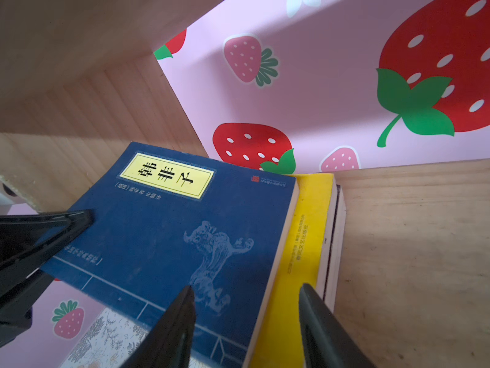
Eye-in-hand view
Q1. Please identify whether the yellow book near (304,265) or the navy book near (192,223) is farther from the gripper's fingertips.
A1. the navy book

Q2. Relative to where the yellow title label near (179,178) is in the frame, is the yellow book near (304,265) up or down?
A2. down

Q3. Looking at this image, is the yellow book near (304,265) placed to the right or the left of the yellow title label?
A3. right

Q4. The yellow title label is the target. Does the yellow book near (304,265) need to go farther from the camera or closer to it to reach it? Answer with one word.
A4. farther

